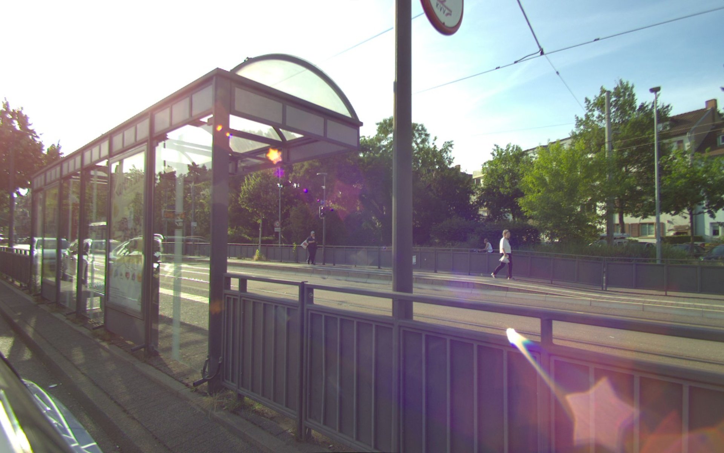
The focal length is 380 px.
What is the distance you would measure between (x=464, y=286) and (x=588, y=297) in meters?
3.16

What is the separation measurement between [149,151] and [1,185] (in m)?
14.8

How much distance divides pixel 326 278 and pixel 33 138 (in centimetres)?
1258

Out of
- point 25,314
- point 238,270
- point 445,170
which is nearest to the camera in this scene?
point 25,314

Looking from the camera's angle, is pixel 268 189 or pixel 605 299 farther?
pixel 268 189

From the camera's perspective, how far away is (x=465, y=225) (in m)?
26.9

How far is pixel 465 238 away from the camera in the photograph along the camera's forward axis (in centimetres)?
2697

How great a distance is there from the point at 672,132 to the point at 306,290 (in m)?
48.0

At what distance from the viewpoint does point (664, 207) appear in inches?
794

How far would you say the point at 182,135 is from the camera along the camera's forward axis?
3.52 metres

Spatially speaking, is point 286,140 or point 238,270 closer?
point 286,140

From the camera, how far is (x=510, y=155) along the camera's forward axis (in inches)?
1175

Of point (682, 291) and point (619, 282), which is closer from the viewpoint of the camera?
point (682, 291)

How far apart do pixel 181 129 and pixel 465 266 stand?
40.5 feet

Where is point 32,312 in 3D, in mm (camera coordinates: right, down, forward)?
(-5671, 1486, 6599)

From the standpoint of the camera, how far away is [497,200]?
97.0ft

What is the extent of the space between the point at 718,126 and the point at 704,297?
4481cm

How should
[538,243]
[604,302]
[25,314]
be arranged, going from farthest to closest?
[538,243], [604,302], [25,314]

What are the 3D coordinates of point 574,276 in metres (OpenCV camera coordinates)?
(6.80, 1.55, 11.76)

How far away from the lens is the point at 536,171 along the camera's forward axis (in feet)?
81.2

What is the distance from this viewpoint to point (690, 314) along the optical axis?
778cm

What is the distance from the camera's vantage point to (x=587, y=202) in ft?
76.4

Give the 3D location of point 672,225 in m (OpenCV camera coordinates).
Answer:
(34.22, 0.03, 40.69)
